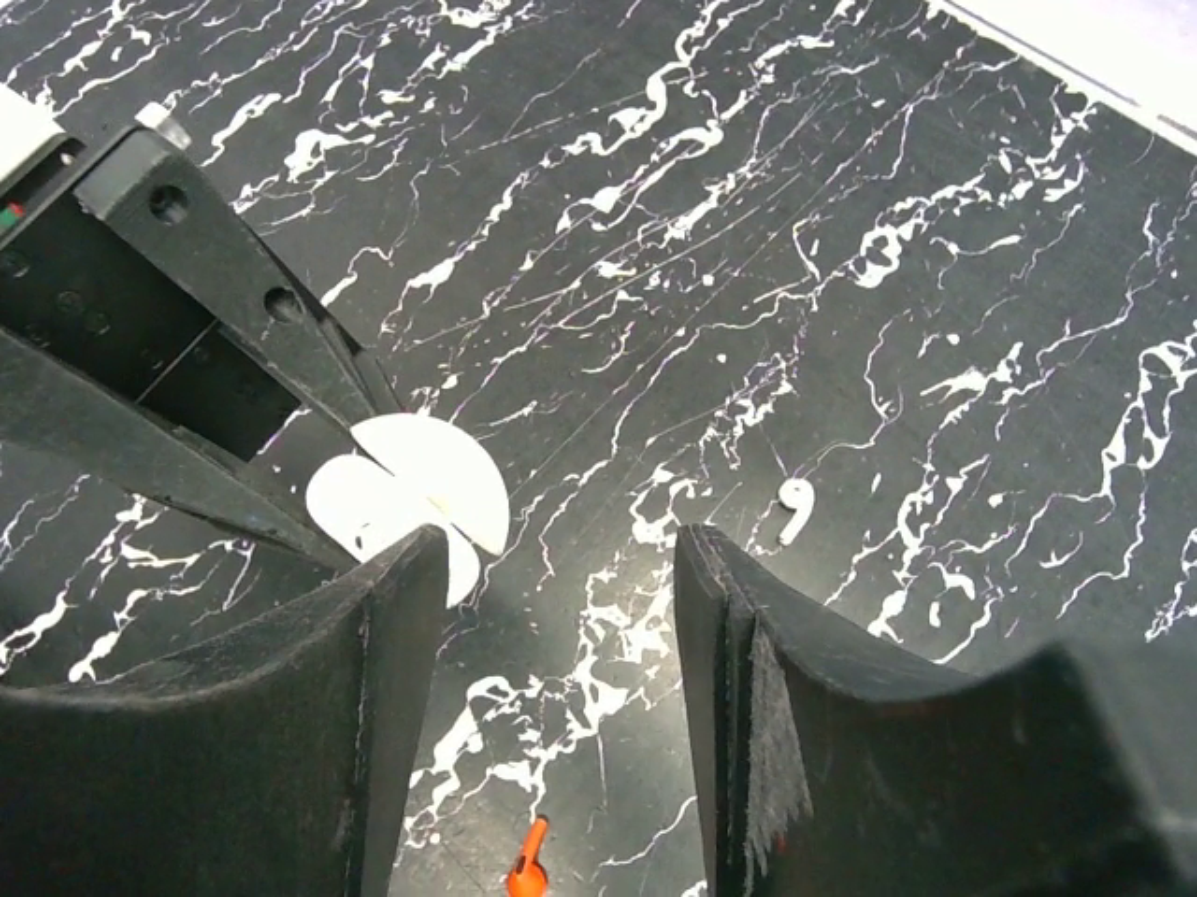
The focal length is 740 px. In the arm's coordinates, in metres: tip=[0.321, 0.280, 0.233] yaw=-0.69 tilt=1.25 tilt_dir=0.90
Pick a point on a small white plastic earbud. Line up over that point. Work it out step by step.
Small white plastic earbud: pixel (795, 494)
Spot straight below the gripper: (605, 653)
Offset right in the picture ≈ 0.096 m
Offset up in the picture ≈ 0.074 m
Picture right, in the arm's axes = (cos(yaw), sin(yaw)) = (cos(-0.69), sin(-0.69)) = (0.771, -0.637)
Picture up, in the arm's axes = (-sin(yaw), cos(yaw)) = (0.637, 0.771)
Move = offset right * picture right + offset up * picture up = 0.096 * (0.771, -0.637) + 0.074 * (0.637, 0.771) = (0.121, -0.004) m
Goal = tip + move = (0.321, 0.280) + (0.121, -0.004) = (0.442, 0.276) m
Distance to move = sqrt(0.121^2 + (-0.004)^2) = 0.121 m
Lined up before moving (within 0.02 m)? 0.121 >= 0.02, so no
